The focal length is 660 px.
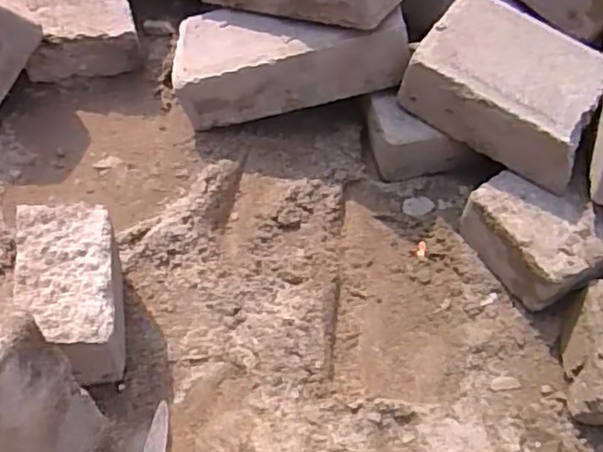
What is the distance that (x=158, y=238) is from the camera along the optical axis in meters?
0.565

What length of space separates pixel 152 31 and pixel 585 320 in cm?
50.1

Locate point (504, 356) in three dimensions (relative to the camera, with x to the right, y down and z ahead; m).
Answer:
(0.168, 0.108, 0.546)

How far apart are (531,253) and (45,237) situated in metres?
0.369

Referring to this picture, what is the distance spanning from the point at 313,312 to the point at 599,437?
24.7cm

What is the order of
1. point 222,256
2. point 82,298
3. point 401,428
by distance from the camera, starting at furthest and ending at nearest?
point 222,256
point 401,428
point 82,298

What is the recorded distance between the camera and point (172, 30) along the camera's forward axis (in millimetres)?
699

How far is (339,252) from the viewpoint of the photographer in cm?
58.9

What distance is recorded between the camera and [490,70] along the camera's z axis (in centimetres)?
53.5

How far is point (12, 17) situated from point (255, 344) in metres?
0.335

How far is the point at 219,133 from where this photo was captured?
24.75 inches

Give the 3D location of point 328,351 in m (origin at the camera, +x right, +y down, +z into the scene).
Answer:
(0.022, 0.102, 0.534)

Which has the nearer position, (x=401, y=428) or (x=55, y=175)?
(x=401, y=428)

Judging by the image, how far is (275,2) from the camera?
58.2 cm

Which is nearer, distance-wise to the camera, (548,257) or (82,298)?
(82,298)

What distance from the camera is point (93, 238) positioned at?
462 mm

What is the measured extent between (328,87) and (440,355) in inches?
9.92

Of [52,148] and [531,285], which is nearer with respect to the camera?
[531,285]

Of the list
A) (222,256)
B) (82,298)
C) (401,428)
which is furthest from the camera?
(222,256)

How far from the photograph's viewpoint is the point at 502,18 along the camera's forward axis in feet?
1.850

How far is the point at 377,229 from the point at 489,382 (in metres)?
0.166

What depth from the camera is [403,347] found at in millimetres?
543

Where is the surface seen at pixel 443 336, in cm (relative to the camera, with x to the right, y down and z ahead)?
(11.8, 9.2, 55.0)
